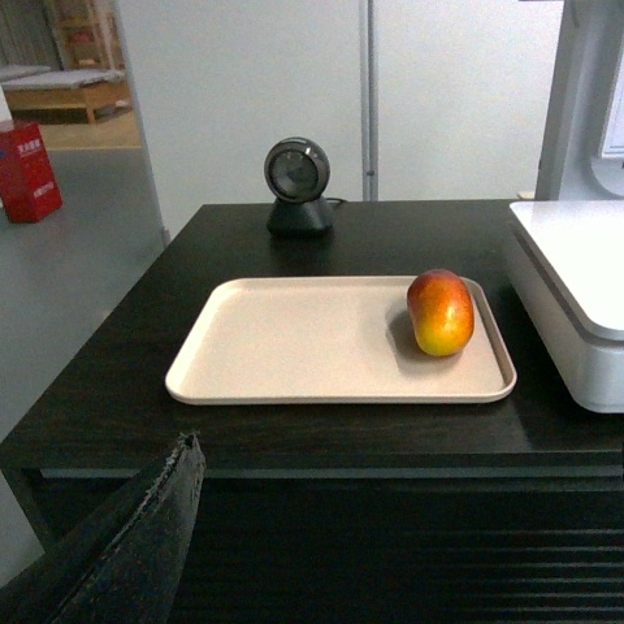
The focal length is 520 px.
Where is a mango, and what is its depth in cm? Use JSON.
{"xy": [442, 313], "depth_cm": 46.3}
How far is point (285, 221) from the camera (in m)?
0.756
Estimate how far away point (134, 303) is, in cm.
59.6
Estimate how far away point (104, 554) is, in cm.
7.1
